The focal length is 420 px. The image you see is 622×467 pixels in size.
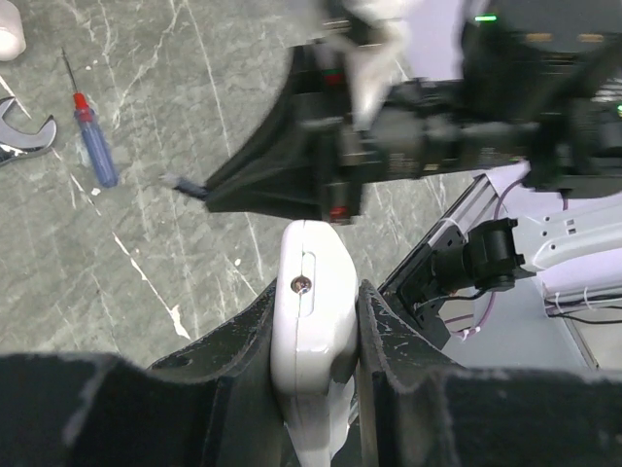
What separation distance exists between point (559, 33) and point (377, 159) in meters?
0.100

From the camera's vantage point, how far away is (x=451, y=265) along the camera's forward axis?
0.573m

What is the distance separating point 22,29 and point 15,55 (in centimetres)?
4.5

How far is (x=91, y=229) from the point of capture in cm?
36.6

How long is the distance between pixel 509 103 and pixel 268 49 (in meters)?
0.417

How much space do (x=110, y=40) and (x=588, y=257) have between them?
82.1cm

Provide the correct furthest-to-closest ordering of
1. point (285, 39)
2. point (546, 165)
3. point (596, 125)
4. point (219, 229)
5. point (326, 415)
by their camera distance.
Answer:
point (285, 39)
point (219, 229)
point (546, 165)
point (596, 125)
point (326, 415)

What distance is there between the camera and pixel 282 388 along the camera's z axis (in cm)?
9.4

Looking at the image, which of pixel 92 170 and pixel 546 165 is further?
pixel 92 170

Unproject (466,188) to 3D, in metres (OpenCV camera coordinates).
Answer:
(0.287, -0.084, 0.754)

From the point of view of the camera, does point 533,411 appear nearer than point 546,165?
Yes

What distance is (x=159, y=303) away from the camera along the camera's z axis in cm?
38.2

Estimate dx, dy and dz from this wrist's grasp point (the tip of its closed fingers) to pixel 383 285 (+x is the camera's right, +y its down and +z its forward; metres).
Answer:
(0.092, 0.051, 0.407)

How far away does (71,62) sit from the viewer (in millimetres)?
397

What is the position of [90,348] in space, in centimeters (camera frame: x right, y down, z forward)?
(-17.1, 9.0, 34.0)

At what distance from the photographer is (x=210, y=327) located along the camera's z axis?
401 millimetres

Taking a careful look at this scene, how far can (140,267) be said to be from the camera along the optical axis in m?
0.380

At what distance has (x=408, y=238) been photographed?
2.009 ft

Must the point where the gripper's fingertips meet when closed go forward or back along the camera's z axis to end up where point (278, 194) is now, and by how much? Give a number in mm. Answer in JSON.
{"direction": "forward", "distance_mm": 120}

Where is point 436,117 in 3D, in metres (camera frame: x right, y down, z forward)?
(0.070, -0.065, 0.228)

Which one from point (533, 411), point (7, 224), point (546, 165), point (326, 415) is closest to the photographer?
point (533, 411)

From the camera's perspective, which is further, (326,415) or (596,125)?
(596,125)

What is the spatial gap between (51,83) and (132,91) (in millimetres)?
67

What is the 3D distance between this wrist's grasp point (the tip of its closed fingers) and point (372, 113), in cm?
9.7

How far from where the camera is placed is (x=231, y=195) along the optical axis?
272 mm

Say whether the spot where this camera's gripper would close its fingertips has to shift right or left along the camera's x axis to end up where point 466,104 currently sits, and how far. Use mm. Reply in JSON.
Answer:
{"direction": "right", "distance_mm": 81}

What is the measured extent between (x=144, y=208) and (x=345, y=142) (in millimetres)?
252
